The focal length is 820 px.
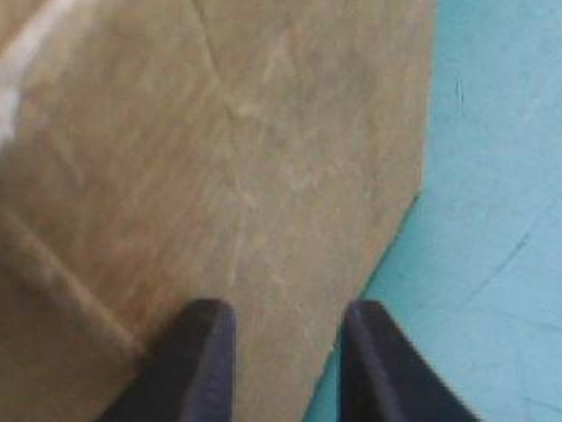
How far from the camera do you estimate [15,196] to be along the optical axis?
0.255ft

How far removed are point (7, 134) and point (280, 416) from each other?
152 mm

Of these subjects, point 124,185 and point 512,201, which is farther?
point 512,201

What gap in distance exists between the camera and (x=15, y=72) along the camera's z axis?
73 mm

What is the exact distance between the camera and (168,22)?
0.290 feet

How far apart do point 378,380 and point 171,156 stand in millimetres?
36

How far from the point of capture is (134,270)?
10.4cm

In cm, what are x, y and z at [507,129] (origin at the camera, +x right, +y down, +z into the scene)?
(7.1, -2.6, 25.9)

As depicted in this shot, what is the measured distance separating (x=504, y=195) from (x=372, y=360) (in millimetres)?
164

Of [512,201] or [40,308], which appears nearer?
[40,308]

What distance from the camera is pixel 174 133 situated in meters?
0.099

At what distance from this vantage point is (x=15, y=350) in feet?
0.329

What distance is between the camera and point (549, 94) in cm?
26.1

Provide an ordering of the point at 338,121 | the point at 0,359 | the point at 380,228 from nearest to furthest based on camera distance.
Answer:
the point at 0,359
the point at 338,121
the point at 380,228

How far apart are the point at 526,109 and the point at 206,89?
18.1cm

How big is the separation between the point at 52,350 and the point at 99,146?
29mm

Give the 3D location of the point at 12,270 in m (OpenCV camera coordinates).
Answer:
(-0.027, 0.006, 0.085)

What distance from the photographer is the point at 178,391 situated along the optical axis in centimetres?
9.3

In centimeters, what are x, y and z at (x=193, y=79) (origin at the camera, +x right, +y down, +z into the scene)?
(-1.1, -1.6, 9.8)

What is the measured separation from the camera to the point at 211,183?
0.115 meters

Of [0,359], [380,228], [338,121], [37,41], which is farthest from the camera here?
[380,228]

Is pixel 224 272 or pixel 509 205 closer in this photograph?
pixel 224 272
